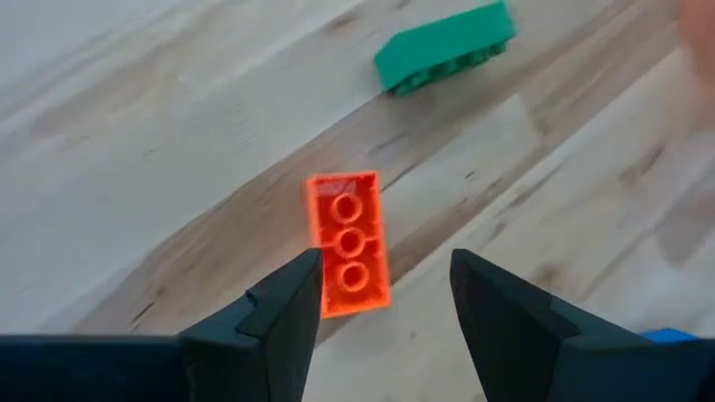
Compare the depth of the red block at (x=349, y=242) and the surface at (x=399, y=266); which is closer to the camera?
red block at (x=349, y=242)
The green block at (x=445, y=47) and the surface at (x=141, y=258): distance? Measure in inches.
6.8
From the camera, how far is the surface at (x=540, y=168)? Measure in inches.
8.9
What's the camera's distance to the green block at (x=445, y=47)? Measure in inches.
6.7
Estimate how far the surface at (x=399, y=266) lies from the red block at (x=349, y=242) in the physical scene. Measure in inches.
1.7
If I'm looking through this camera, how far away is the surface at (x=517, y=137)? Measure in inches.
8.7
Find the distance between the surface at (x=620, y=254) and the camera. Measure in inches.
9.7
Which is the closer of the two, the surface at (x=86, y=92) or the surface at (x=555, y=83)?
surface at (x=86, y=92)
